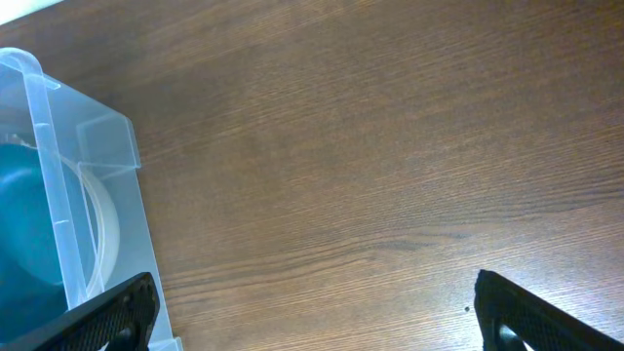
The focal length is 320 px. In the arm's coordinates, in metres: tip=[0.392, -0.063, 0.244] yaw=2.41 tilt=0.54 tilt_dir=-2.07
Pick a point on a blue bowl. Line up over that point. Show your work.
Blue bowl: pixel (19, 224)
Where the gripper would land: (342, 229)
Error right in the picture: about -0.380 m
Error up in the picture: about -0.001 m
Picture right, in the arm's axes = (cos(yaw), sin(yaw)) = (cos(2.41), sin(2.41)) = (-0.744, 0.668)
Picture up, in the arm's axes = (-sin(yaw), cos(yaw)) = (-0.668, -0.744)
Move = error right * picture right + error up * picture up = -0.380 * (-0.744, 0.668) + (-0.001) * (-0.668, -0.744) = (0.283, -0.253) m
New position = tip + move = (0.392, -0.063) + (0.283, -0.253) = (0.675, -0.316) m
Length of the move = sqrt(0.283^2 + (-0.253)^2) = 0.380 m
Already lined up (within 0.02 m)? 0.380 >= 0.02, so no
